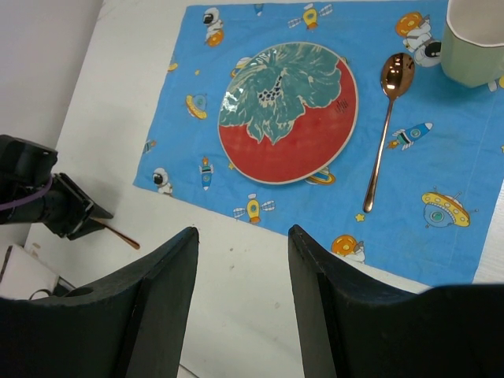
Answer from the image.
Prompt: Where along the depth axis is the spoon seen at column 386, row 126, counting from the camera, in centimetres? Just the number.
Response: 40.6

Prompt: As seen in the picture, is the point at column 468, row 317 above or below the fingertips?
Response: below

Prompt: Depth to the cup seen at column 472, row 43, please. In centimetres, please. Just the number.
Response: 28.2

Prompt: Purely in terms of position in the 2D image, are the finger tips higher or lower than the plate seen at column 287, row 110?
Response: lower

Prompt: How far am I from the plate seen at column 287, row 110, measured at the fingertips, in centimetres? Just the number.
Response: 35.1

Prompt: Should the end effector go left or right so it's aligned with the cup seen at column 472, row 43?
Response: right

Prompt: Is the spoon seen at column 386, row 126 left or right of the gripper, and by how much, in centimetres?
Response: right: 18.1

